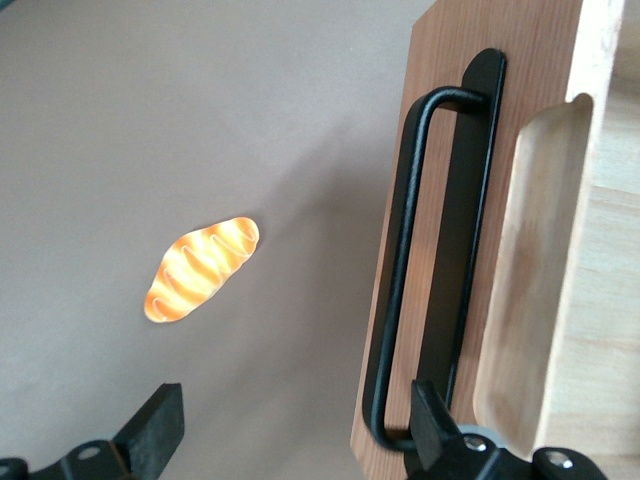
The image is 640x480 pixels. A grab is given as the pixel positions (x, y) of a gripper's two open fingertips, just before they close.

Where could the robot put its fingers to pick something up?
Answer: [[167, 234], [230, 290]]

